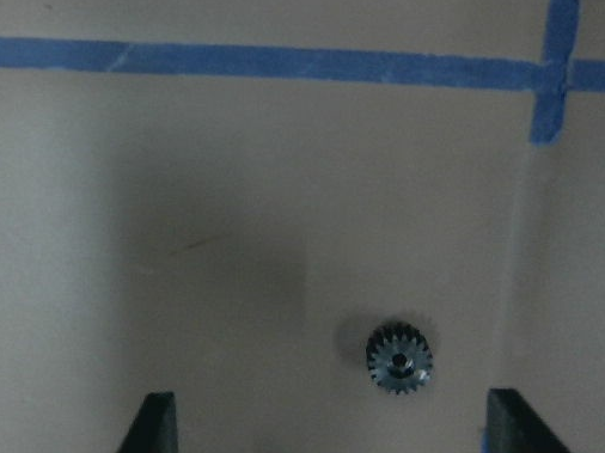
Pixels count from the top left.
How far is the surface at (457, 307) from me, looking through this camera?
195 mm
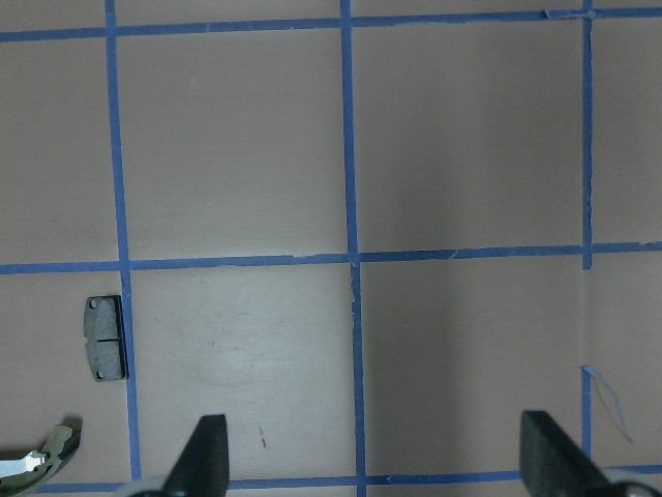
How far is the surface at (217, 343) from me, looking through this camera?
507 mm
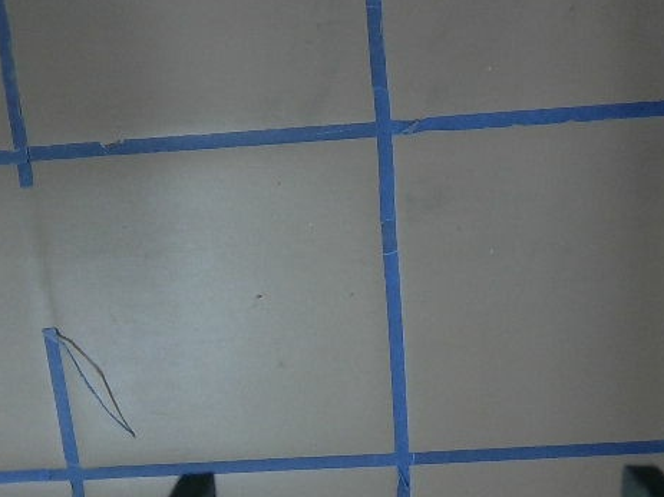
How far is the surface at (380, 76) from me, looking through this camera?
435 mm
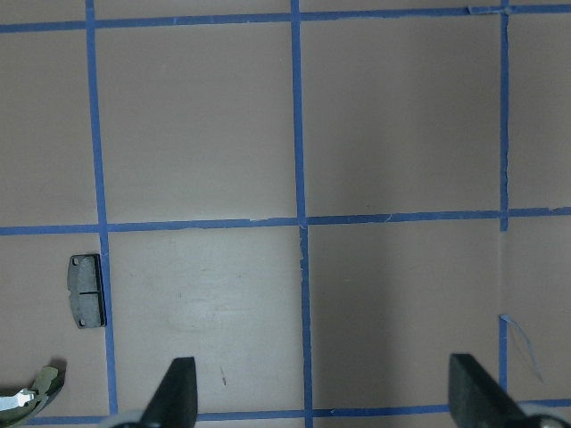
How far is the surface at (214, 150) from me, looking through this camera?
492 mm
